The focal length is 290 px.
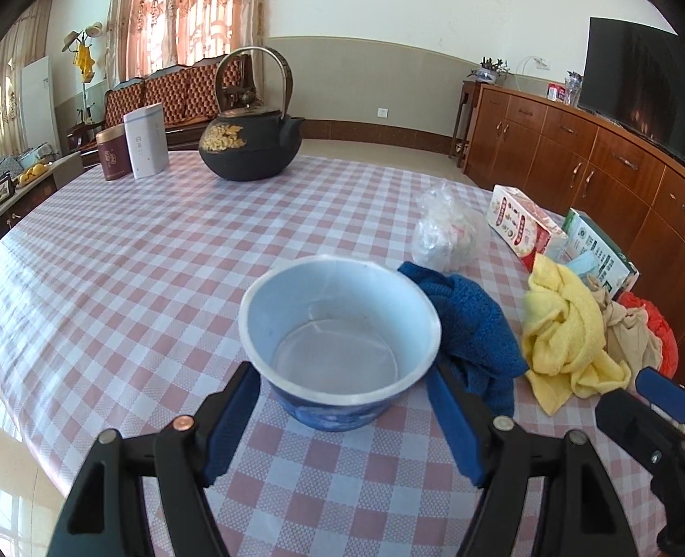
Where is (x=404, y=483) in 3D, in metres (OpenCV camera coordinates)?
(0.029, 0.095, 0.104)

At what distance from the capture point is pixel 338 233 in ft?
0.865

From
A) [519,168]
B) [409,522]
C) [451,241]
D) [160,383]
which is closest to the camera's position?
[409,522]

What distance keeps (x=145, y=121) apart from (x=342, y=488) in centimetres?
52.8

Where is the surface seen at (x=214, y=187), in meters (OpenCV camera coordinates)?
(-0.172, -0.126, 0.342)

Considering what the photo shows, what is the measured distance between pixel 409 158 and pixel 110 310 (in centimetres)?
228.4

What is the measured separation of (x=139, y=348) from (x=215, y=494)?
107 millimetres

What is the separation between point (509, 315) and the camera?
194mm

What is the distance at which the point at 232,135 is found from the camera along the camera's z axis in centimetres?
29.5

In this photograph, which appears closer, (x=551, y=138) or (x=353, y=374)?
(x=353, y=374)

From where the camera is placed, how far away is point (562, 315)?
0.458 ft

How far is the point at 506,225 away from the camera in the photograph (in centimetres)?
27.7

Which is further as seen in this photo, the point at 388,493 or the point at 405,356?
the point at 405,356

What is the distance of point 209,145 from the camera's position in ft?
0.996

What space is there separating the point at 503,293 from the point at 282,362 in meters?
0.185

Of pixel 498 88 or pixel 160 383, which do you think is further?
pixel 498 88

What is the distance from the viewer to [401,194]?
35.0cm

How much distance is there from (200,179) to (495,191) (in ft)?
1.309

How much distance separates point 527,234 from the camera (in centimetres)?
24.1

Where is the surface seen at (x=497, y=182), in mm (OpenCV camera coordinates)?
(975, -617, 1521)

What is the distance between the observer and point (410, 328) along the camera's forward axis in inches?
5.29

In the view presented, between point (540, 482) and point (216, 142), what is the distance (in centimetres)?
43.7

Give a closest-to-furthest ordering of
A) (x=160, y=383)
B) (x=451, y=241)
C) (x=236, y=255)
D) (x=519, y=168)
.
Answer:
1. (x=160, y=383)
2. (x=451, y=241)
3. (x=236, y=255)
4. (x=519, y=168)
